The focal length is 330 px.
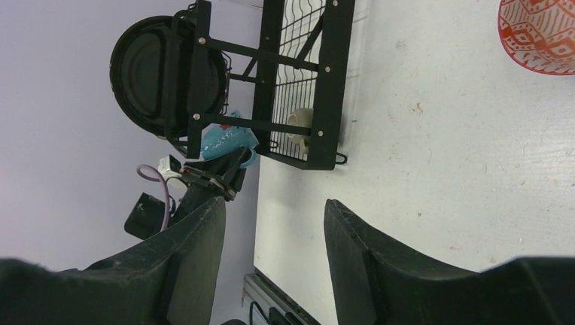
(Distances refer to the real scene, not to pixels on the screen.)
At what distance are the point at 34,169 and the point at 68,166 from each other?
63 mm

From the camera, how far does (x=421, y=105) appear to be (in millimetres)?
398

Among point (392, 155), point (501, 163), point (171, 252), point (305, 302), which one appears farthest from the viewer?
point (305, 302)

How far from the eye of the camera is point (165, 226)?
53.1cm

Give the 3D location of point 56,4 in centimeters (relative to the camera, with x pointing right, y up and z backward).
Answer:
(-50.7, 34.6, -69.7)

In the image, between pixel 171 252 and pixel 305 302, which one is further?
pixel 305 302

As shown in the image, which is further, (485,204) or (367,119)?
(367,119)

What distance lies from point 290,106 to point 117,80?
374 millimetres

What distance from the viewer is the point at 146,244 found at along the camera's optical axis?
0.289 feet

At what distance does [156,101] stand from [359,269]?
1.325ft

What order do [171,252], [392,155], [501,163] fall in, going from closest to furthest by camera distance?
[171,252], [501,163], [392,155]

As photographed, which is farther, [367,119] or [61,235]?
[61,235]

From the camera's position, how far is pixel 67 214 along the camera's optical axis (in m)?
0.716

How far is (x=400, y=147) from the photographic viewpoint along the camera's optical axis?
1.402ft

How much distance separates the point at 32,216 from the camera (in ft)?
2.258

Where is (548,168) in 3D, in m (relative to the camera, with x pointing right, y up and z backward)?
(0.218, -0.005, -0.275)

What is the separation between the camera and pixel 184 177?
1.966ft

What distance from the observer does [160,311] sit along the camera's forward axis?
0.067 meters

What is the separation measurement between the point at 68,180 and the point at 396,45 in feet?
2.367

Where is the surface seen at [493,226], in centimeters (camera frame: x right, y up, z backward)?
(19.6, -6.1, -31.2)

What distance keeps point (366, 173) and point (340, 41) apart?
0.655 feet

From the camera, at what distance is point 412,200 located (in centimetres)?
40.1

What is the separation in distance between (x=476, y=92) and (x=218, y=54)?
30.9 centimetres
